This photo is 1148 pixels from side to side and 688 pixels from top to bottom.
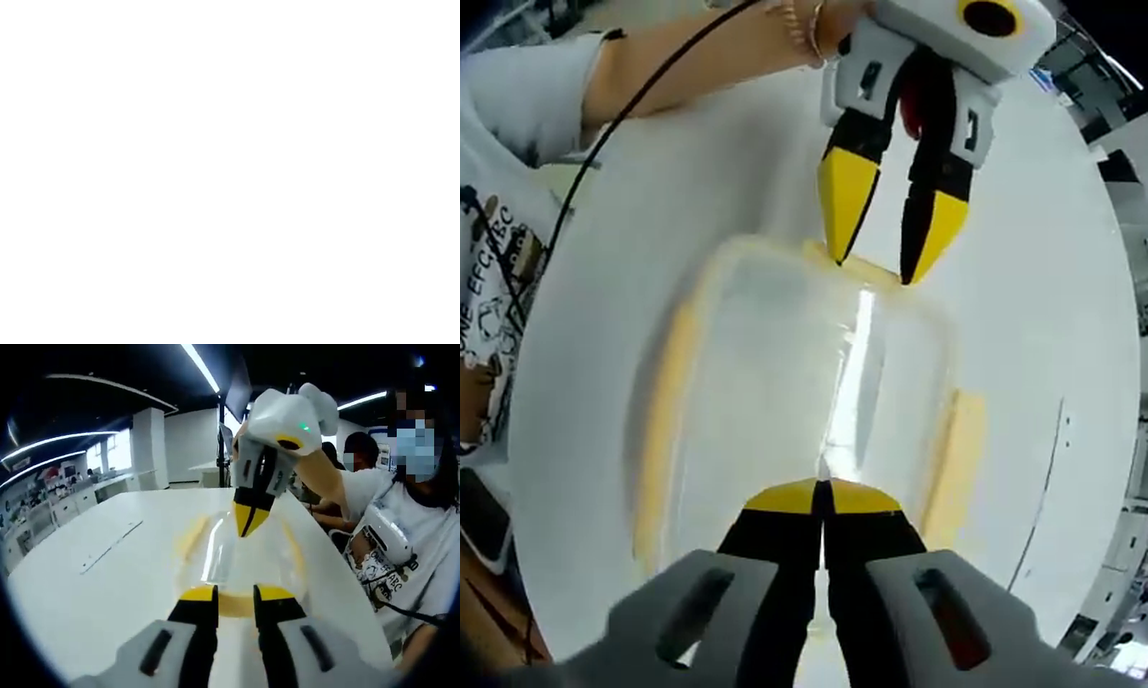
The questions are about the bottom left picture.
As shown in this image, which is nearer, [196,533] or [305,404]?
[305,404]

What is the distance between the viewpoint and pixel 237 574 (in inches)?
9.21

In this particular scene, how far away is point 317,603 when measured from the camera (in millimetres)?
167

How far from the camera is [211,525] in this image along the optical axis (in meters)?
0.41

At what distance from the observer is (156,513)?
50.1 centimetres

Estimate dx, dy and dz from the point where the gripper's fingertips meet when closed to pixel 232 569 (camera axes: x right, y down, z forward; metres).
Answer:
(0.000, 0.041, 0.124)

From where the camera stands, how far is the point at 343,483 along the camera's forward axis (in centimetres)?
28.8

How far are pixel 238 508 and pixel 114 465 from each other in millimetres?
6716

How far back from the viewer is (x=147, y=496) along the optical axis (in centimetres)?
75.0

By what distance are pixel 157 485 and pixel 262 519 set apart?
14.440 feet

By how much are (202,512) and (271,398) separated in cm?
42.0

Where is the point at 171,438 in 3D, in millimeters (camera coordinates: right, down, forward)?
(-2223, -2759, 4557)

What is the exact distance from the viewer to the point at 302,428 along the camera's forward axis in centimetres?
10.4

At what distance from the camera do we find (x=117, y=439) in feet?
13.35

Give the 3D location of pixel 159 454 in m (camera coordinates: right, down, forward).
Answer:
(-2.218, -1.812, 3.849)

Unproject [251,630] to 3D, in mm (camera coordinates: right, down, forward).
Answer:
(21, 138, 143)

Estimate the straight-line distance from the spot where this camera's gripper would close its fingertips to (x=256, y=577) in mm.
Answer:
116

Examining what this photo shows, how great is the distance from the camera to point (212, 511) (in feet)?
1.65

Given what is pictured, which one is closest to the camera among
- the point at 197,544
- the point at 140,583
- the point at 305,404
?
the point at 305,404

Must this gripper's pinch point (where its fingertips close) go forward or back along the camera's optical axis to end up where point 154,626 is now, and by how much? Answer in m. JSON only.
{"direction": "back", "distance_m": 0.073}

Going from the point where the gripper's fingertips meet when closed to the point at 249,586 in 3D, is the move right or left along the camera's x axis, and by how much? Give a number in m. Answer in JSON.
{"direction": "right", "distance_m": 0.026}

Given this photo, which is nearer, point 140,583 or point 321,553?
point 140,583

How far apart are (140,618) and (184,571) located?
11.8 cm

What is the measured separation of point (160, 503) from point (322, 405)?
65.4 centimetres

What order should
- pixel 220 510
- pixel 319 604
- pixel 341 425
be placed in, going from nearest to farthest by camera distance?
pixel 319 604 < pixel 220 510 < pixel 341 425

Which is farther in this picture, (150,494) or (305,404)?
(150,494)

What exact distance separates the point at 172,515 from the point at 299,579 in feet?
1.41
